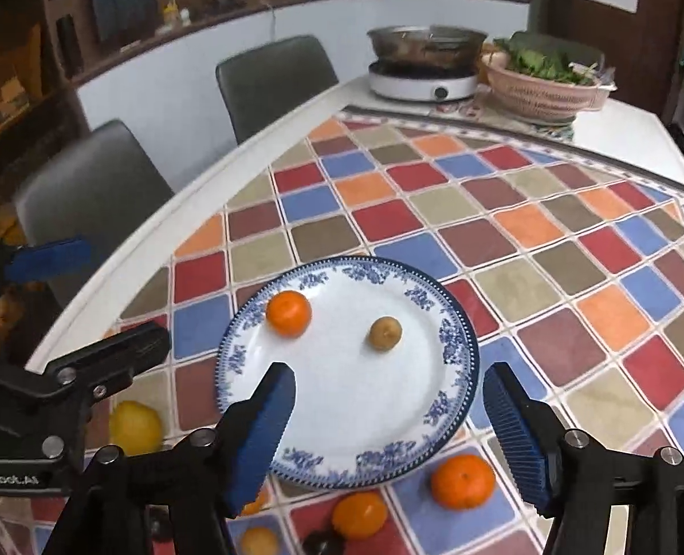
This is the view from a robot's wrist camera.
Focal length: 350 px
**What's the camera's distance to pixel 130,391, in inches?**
Roughly 11.5 in from the viewpoint.

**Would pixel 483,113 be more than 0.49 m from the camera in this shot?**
Yes

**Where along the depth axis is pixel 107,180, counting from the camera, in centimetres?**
Around 69.6 cm.

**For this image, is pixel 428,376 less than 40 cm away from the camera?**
Yes

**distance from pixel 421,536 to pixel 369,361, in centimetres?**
Estimated: 14.6 cm.

